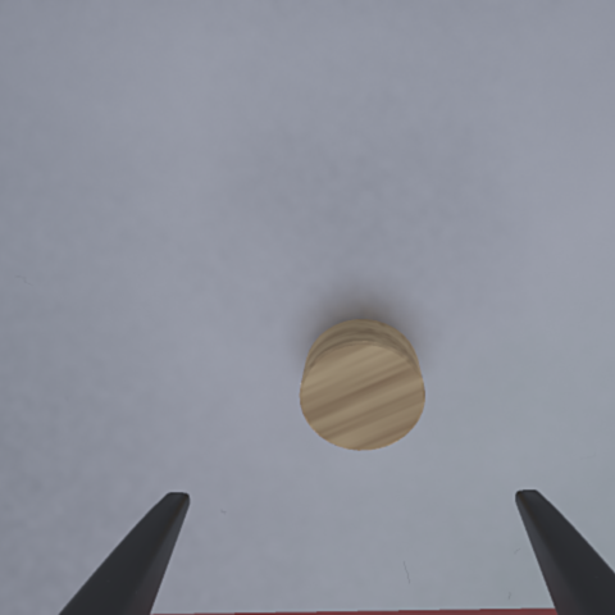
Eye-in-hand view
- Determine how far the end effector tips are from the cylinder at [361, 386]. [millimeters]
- Approx. 62 mm.
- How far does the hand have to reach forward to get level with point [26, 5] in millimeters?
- Approx. 84 mm.
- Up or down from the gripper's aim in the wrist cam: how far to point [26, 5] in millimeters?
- Up by 140 mm.
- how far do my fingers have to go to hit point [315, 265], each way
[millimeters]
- Left by 15 mm, up by 46 mm, forward by 85 mm.
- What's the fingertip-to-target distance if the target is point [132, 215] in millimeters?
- Approx. 139 mm.
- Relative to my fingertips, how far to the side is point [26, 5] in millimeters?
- Left by 113 mm.
